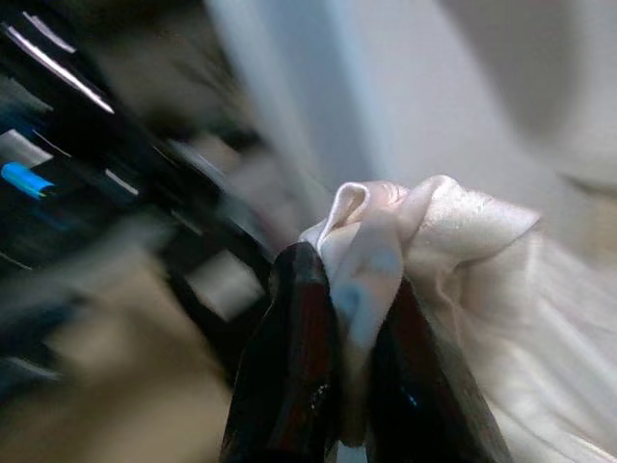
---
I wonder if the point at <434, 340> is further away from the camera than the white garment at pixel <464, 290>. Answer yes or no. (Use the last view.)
No.
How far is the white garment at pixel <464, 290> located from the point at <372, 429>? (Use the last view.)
0.049 m.
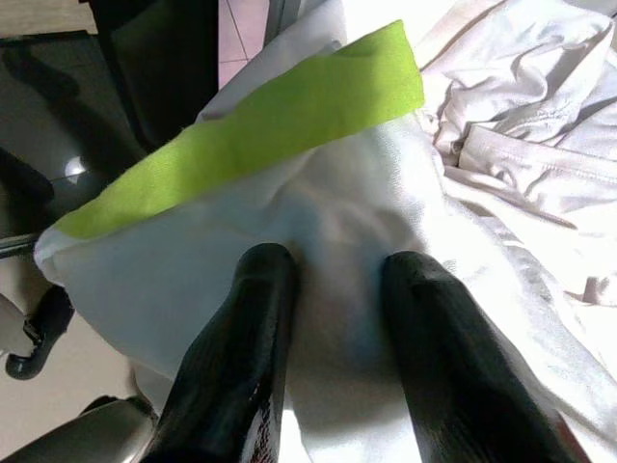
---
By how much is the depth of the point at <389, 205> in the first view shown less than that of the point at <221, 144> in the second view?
0.037 m.
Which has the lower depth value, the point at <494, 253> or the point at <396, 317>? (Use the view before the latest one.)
The point at <396, 317>.
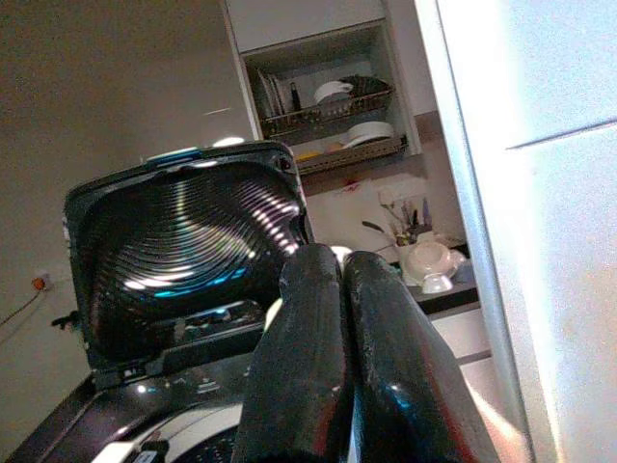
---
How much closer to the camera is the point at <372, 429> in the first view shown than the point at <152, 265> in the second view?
0.068 m.
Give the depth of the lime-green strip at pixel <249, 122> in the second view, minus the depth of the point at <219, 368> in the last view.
-0.642 m.
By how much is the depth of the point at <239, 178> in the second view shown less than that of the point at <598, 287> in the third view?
0.130 m.
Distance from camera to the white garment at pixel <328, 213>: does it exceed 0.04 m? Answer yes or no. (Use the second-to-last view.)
Yes.
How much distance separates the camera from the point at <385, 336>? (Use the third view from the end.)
0.062 m.
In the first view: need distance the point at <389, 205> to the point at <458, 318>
0.034 m.
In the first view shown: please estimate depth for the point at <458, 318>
0.096 m.
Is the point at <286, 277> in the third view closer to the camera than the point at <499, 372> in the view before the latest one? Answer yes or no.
No.
